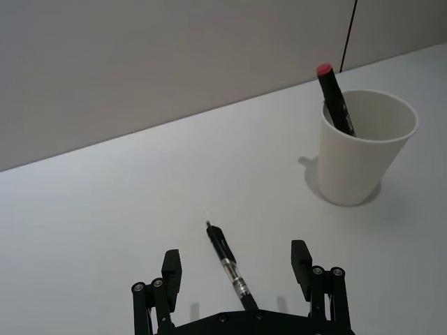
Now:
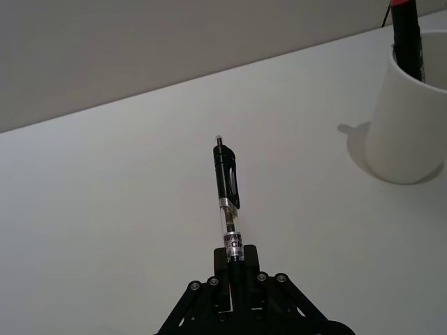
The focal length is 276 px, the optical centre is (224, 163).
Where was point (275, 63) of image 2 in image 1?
[248, 105]
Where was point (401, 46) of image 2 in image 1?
[329, 102]
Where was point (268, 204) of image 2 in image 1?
[238, 227]
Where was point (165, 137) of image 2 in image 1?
[153, 172]
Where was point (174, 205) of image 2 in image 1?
[161, 230]
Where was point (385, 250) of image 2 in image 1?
[330, 261]
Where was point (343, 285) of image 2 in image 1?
[296, 290]
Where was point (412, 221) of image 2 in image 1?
[353, 236]
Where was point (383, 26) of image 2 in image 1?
[340, 71]
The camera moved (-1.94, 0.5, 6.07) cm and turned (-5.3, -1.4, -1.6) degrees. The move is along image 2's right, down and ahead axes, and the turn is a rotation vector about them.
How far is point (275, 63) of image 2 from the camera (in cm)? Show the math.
Match in image 1: (248, 105)
Lens distortion: small
Without the rotation = (248, 105) rotated by (5.3, 1.4, 1.6) degrees = (257, 78)
Disparity in x = 257 - 275 = -18 px
Pixels from centre = 257 - 224 = 33 px
Depth = (focal length * move right - pixels from centre * move ahead) / disparity = (276 * (-1.94) - 33 * 6.07) / (-18) = (-535.44 - 200.31) / (-18) = -735.75 / (-18) = 40.9 cm
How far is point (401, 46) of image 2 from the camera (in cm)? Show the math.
Match in image 1: (329, 102)
Lens distortion: small
Without the rotation = (329, 102) rotated by (5.3, 1.4, 1.6) degrees = (342, 77)
Disparity in x = 342 - 401 = -59 px
Pixels from centre = 342 - 224 = 118 px
Depth = (focal length * move right - pixels from centre * move ahead) / disparity = (276 * (-1.94) - 118 * 6.07) / (-59) = (-535.44 - 716.26) / (-59) = -1251.7 / (-59) = 21.2 cm
